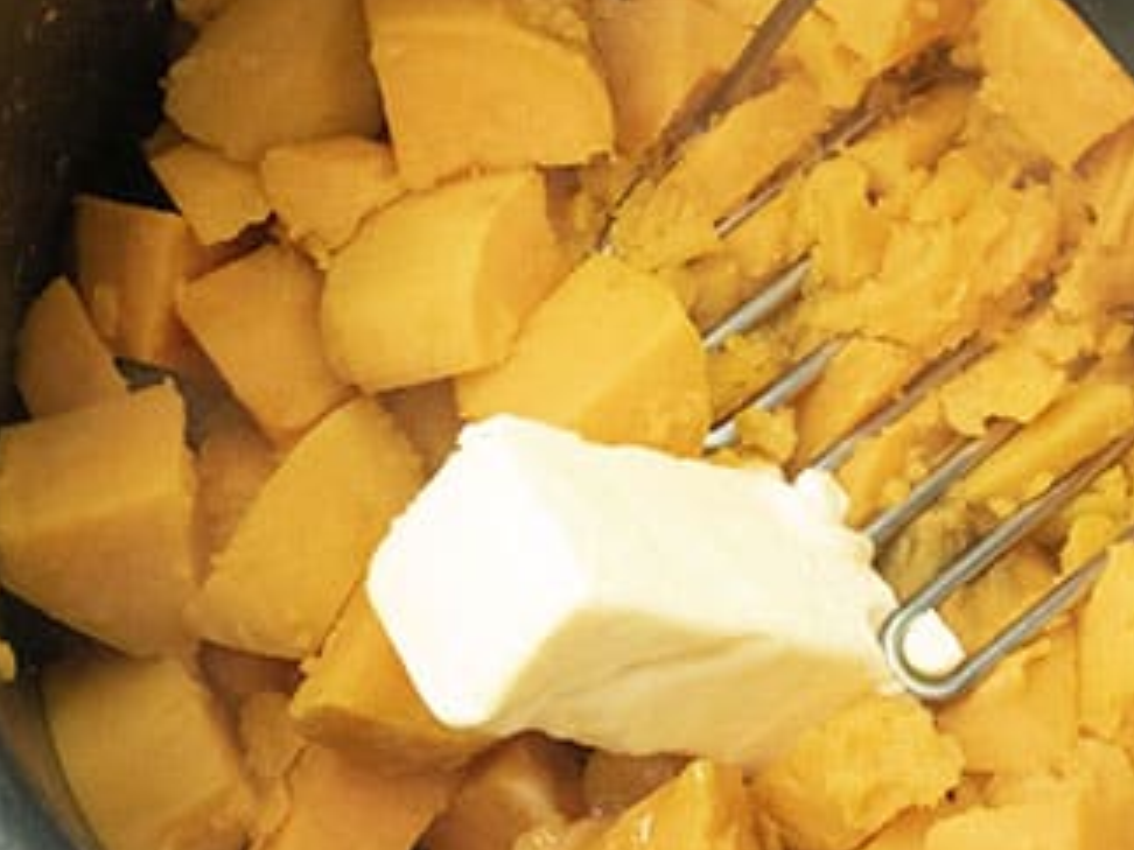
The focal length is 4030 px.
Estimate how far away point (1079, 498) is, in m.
0.592
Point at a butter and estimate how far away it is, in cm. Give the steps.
Location: (635, 599)
Edge pixels: (376, 557), (957, 648)
Size in the image = √((957 - 376)² + (648 - 557)²) = 588 px
Real size ≈ 7.7 cm
Depth = focal length × real size / size in the image = 4030 × 7.7 / 588 = 52.8 cm
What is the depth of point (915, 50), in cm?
60.1
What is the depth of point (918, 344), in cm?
59.2
